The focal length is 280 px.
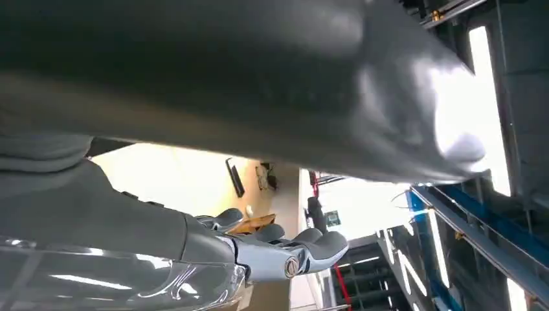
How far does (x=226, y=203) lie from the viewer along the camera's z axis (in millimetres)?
953
